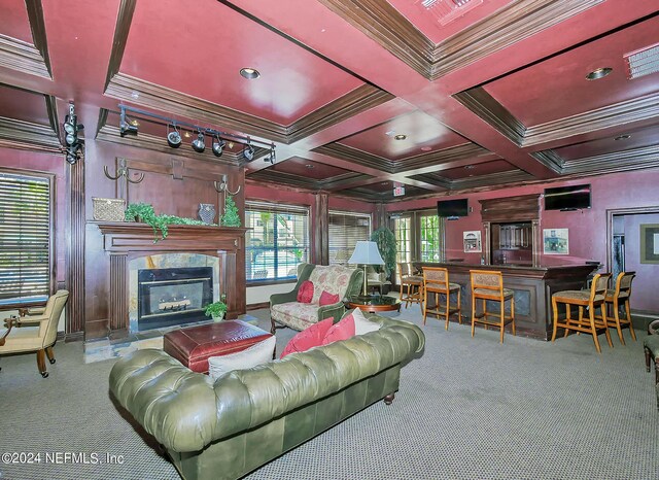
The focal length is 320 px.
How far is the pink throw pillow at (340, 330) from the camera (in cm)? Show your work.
Edge pixels: (322, 342), (355, 328)
Real size: about 25.5 cm
Size in the image = sqrt((355 - 322)^2 + (342 - 328)^2) = 36 px
Distance from the camera = focal length * real size / size in the image = 320 * 25.5 / 36 = 226.7 cm
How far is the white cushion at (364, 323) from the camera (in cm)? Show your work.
Edge pixels: (354, 324), (380, 324)
Real size: about 20.3 cm
Size in the image = 380 - 354 = 26 px
Distance from the camera = focal length * real size / size in the image = 320 * 20.3 / 26 = 249.8 cm
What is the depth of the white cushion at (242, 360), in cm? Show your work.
Edge pixels: (208, 370), (275, 347)
Real size: about 40.8 cm
Size in the image = sqrt((275 - 208)^2 + (370 - 347)^2) = 71 px
Distance from the camera = focal length * real size / size in the image = 320 * 40.8 / 71 = 183.9 cm
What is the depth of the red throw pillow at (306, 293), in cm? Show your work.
Edge pixels: (307, 280), (306, 303)
Real size: about 36.2 cm
Size in the image = sqrt((307 - 306)^2 + (303 - 280)^2) = 23 px
Distance from the camera = focal length * real size / size in the image = 320 * 36.2 / 23 = 503.7 cm
